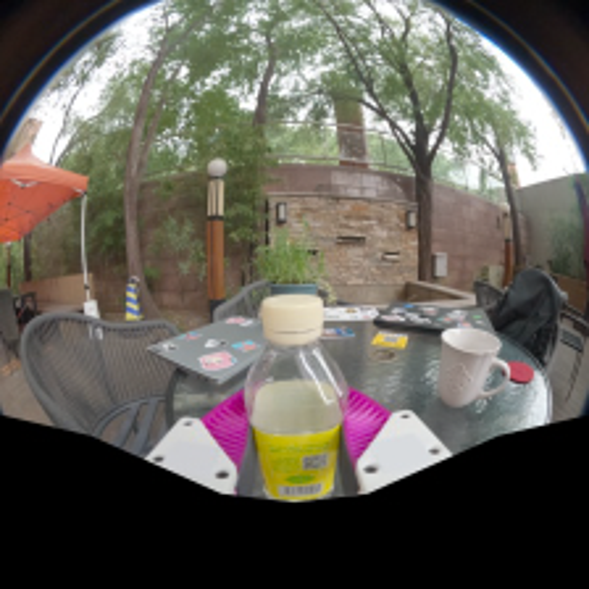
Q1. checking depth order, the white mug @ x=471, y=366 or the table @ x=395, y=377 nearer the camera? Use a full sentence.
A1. In the comparison between the white mug @ x=471, y=366 and the table @ x=395, y=377, the closer to the camera is the white mug.

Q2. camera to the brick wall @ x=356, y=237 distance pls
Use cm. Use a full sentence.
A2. The brick wall @ x=356, y=237 sits 332 cm from the camera.

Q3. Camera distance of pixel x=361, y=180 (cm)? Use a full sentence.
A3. Along the camera's viewing axis, pixel x=361, y=180 is 316 cm out.

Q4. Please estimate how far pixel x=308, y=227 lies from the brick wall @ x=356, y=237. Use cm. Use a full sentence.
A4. From pixel x=308, y=227 to the brick wall @ x=356, y=237 it is 75 cm.

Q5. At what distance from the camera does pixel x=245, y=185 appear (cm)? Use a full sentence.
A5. The camera sees pixel x=245, y=185 at a depth of 250 cm.

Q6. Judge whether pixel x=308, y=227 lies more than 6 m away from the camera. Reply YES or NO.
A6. NO

